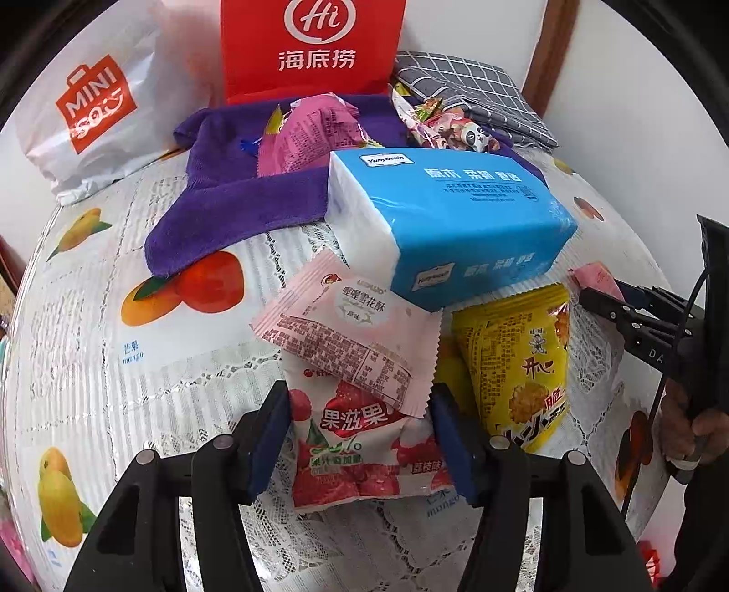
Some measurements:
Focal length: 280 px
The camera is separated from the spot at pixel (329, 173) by 15.2 centimetres.
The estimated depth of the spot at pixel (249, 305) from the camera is 14.5 centimetres.
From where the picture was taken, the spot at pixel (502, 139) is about 26.1 centimetres away.
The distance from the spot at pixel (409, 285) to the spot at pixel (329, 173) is 8.7 centimetres.
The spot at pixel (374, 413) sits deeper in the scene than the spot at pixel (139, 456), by 3.6 centimetres.
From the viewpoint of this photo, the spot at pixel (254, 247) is 16.8 centimetres away.
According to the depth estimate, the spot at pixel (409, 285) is 12.3 centimetres from the camera.
